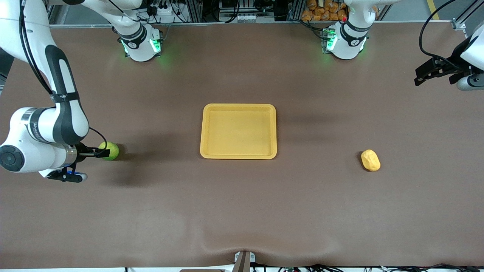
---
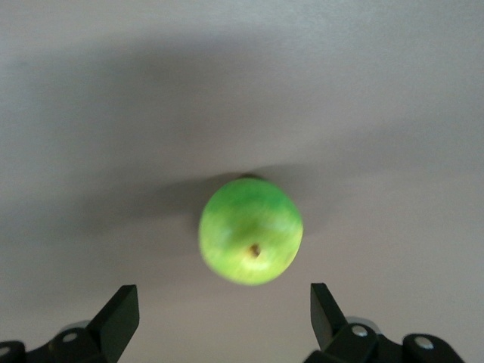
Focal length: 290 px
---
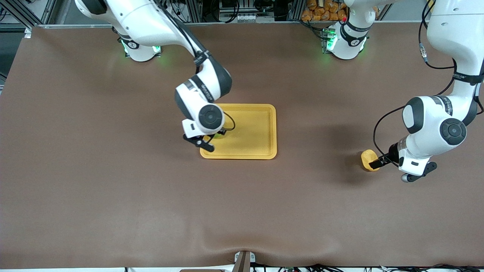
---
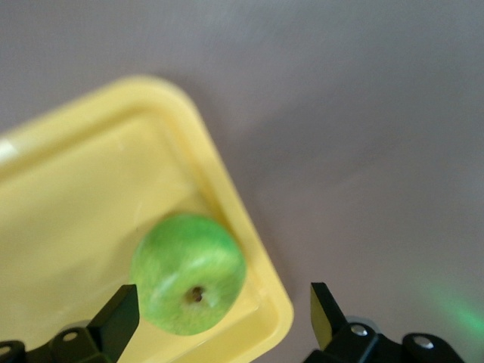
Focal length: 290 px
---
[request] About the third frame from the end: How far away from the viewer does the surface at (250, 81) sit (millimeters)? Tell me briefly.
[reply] The surface at (250, 81) sits about 218 millimetres away.
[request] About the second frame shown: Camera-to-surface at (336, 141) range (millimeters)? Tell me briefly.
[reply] Around 241 millimetres.
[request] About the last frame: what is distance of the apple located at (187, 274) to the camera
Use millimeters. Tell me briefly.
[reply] About 178 millimetres from the camera.
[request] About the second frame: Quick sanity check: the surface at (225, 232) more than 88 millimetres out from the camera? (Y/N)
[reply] Y
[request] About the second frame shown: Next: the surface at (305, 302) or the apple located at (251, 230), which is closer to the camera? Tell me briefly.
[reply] the apple located at (251, 230)
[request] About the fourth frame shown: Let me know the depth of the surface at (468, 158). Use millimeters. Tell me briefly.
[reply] Roughly 315 millimetres from the viewpoint.
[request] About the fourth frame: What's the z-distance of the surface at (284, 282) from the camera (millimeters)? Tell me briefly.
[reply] I'd estimate 294 millimetres.
